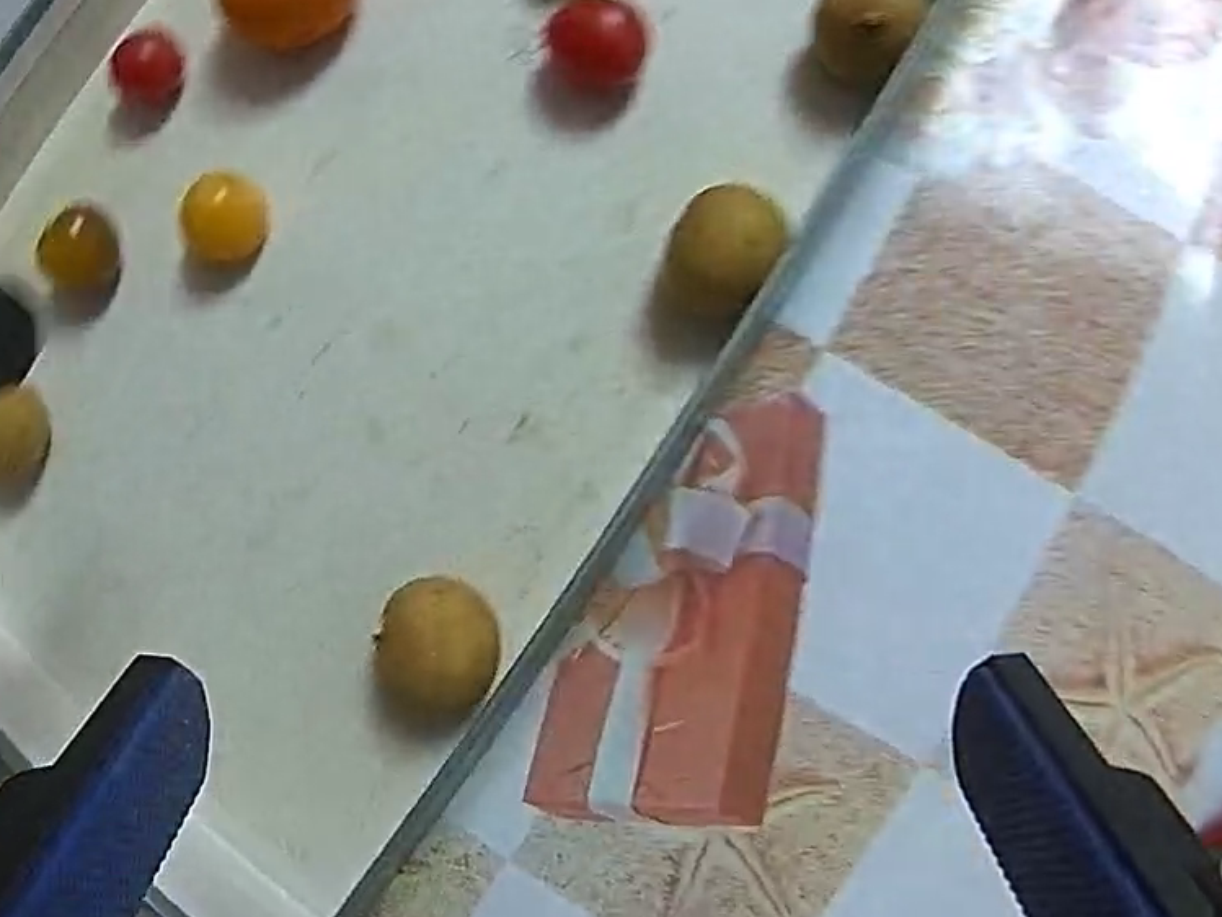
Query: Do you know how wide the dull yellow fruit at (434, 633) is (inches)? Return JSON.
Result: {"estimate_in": 1.0}
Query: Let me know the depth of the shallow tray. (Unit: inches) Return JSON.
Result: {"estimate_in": 8.8}
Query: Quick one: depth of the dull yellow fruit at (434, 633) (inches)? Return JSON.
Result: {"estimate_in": 7.6}
